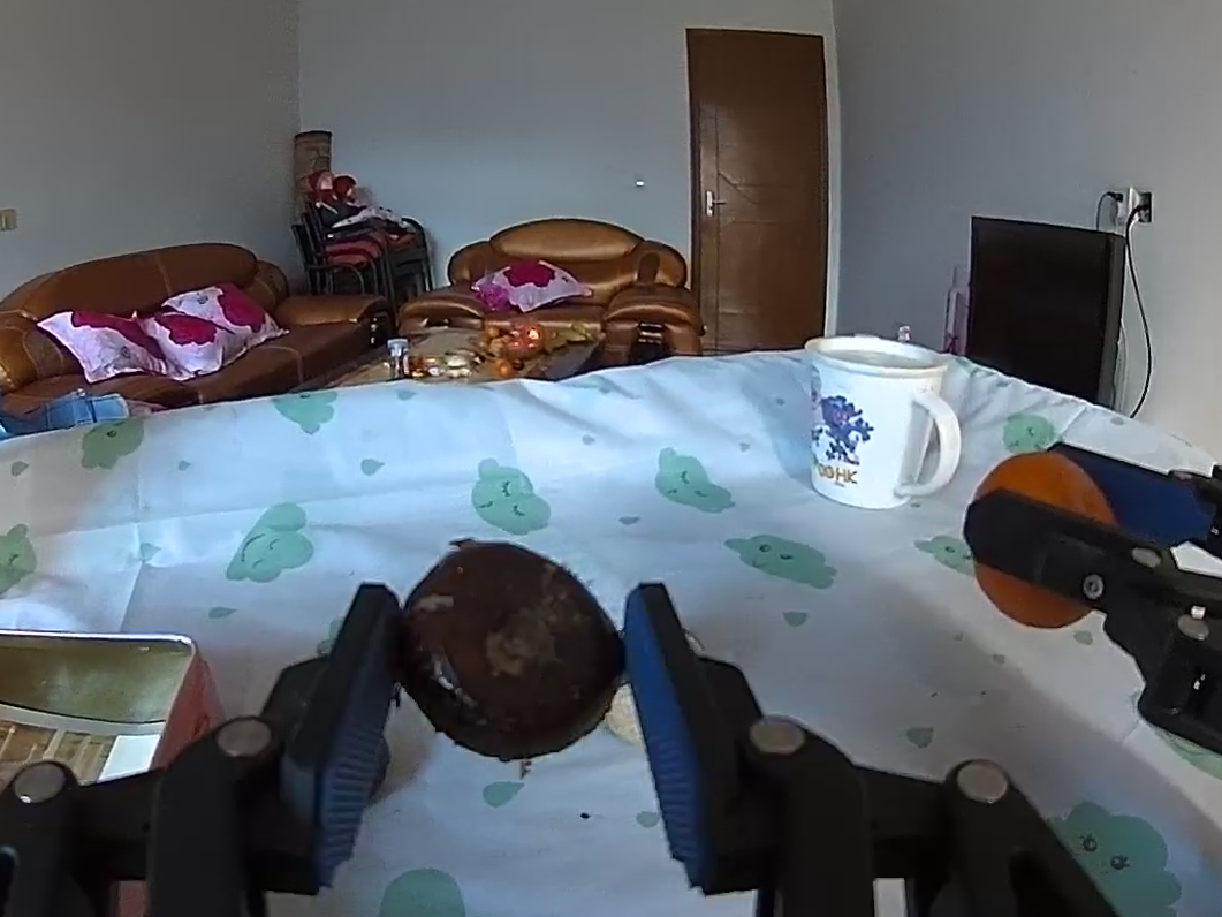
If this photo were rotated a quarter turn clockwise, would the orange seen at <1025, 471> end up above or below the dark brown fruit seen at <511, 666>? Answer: below
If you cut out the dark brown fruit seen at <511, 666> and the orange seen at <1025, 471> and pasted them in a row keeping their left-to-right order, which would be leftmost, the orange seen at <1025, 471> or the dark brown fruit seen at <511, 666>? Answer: the dark brown fruit
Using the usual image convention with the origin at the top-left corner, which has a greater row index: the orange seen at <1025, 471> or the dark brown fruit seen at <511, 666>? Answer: the dark brown fruit
